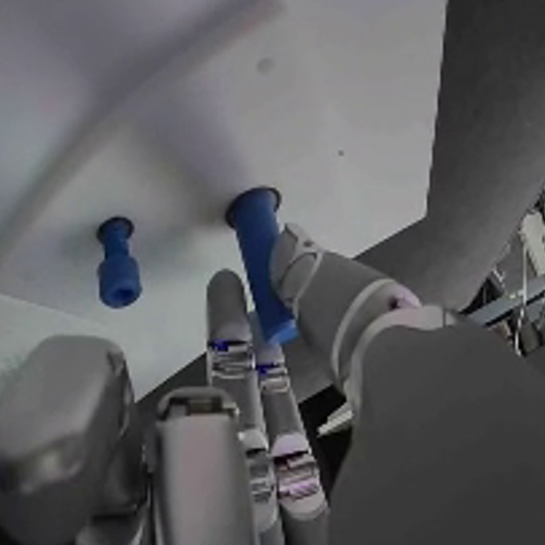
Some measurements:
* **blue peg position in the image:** (259, 261)
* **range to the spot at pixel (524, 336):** 121 cm
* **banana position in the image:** not in the image
